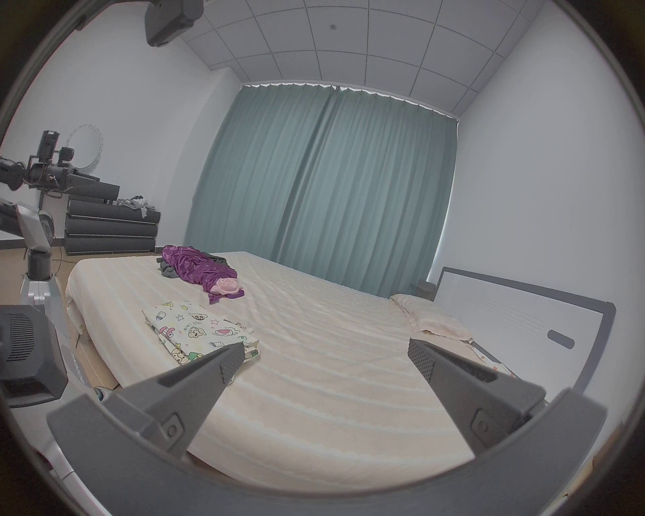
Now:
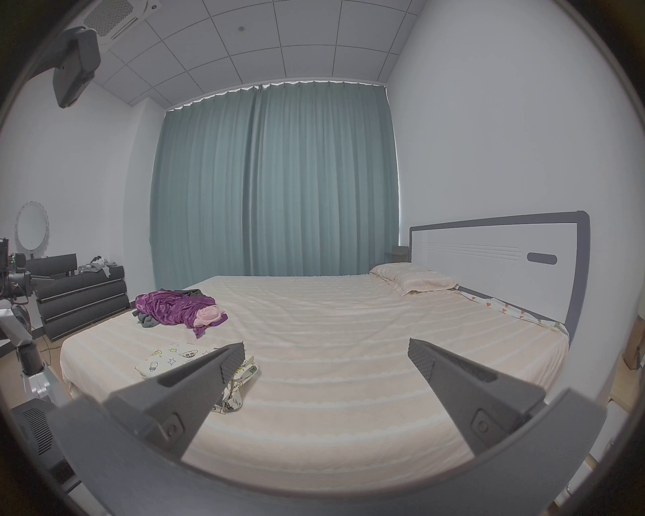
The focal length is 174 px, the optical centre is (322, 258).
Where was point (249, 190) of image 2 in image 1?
[300, 183]
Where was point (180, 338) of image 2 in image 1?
[194, 298]
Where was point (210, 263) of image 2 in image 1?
[241, 238]
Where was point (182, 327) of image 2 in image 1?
[199, 288]
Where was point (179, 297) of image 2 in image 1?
[205, 260]
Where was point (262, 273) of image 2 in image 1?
[287, 264]
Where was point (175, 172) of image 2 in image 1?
[236, 145]
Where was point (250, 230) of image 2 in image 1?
[289, 220]
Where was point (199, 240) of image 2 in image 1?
[239, 213]
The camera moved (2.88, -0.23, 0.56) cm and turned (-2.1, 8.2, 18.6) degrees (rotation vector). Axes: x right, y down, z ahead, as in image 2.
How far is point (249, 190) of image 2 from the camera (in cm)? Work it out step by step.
Match in image 1: (300, 183)
Lens distortion: small
Corrected for the turn = (300, 183) rotated by (2.1, -8.2, -18.6) degrees = (248, 188)
Disparity in y = 188 - 190 = -2 px, too small to triangulate
Estimated depth ≈ 180.9 cm
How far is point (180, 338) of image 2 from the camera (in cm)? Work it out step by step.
Match in image 1: (194, 298)
Lens distortion: too large to triangulate
Estimated depth ≈ 48.1 cm
